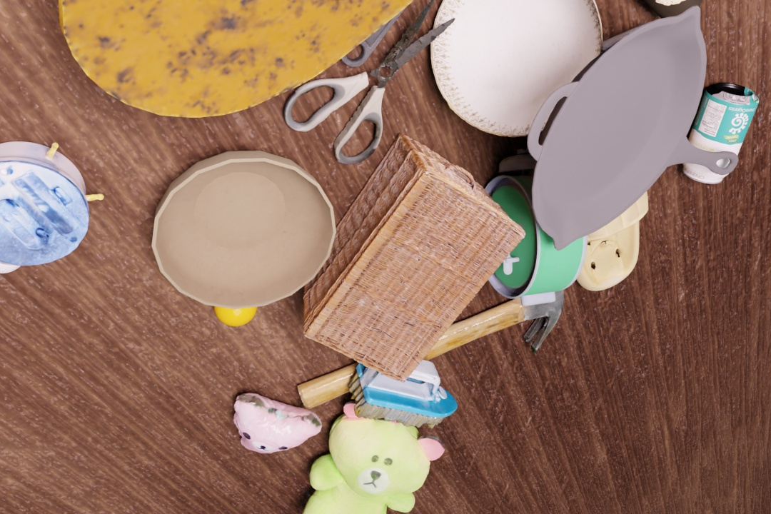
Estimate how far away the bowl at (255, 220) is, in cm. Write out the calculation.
Edge pixels: (152, 230), (336, 230)
Physical span ≈ 16.2 cm
Span in the image = 336 − 152 = 184 px
Focal length ≈ 660 px
Distance = focal length × physical span ÷ span in the image = 660 × 16.2 ÷ 184 = 58.1 cm
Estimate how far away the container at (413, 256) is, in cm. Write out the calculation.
Edge pixels: (465, 169), (341, 354)
Physical span ≈ 20.8 cm
Span in the image = √((465 − 341)² + (354 − 169)²) = 223 px
Distance = focal length × physical span ÷ span in the image = 660 × 20.8 ÷ 223 = 61.6 cm
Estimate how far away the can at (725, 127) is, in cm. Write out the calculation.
Edge pixels: (736, 84), (700, 182)
Physical span ≈ 11.5 cm
Span in the image = √((736 − 700)² + (182 − 84)²) = 104 px
Distance = focal length × physical span ÷ span in the image = 660 × 11.5 ÷ 104 = 73.0 cm
